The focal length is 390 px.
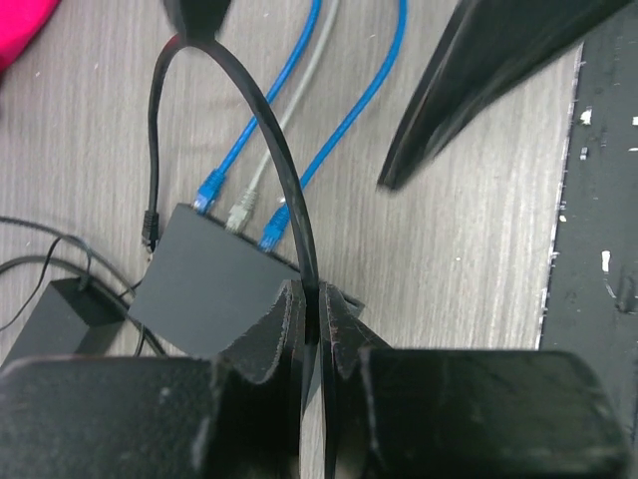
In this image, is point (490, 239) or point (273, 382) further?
point (490, 239)

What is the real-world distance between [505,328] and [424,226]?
88 mm

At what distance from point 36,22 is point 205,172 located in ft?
0.67

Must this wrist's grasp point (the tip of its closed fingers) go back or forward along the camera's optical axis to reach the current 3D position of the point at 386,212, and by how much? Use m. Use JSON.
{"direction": "forward", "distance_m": 0.130}

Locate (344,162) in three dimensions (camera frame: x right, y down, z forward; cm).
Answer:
(1.8, -5.8, 28.5)

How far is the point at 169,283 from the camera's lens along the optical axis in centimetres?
29.6

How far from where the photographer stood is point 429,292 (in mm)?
275

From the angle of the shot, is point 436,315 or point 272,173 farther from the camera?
point 272,173

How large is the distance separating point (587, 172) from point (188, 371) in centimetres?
28.7

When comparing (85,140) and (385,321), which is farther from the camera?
(85,140)

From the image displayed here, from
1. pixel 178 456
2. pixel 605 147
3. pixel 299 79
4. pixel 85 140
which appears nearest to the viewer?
pixel 178 456

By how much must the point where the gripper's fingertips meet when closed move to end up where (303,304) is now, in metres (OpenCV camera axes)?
(-0.002, 0.001, -0.031)

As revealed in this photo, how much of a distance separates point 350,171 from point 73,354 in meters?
0.26

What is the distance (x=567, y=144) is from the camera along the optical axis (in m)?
0.25

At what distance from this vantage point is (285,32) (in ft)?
0.95

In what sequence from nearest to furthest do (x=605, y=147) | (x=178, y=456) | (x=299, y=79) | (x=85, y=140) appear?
(x=178, y=456), (x=605, y=147), (x=299, y=79), (x=85, y=140)

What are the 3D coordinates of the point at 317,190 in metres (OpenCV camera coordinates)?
(-0.002, -0.038, 0.290)

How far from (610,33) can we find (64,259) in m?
0.45

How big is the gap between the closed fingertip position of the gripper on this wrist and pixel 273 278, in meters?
0.13

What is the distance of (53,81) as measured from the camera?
34.4 centimetres

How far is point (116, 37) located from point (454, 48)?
358mm

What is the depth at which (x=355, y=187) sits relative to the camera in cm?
28.4

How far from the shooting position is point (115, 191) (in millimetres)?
333

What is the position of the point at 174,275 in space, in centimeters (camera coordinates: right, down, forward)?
(-10.9, 2.6, 29.4)

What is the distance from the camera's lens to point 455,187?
0.27 metres

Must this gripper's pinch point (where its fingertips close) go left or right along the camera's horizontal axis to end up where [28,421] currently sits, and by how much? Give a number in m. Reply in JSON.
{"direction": "left", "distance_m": 0.020}

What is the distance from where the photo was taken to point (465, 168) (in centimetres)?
26.5
